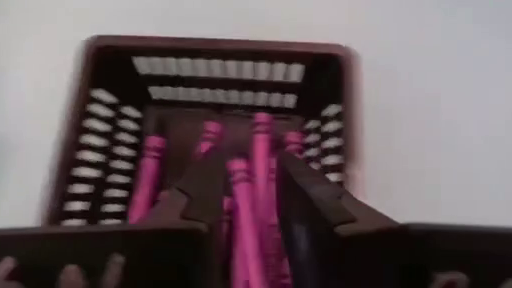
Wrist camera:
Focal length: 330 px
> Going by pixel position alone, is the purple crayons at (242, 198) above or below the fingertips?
below
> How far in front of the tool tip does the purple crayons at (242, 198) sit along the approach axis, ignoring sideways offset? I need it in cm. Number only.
3.0
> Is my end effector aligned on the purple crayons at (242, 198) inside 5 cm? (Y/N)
Y
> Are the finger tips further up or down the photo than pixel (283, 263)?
up
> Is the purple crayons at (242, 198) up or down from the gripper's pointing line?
down
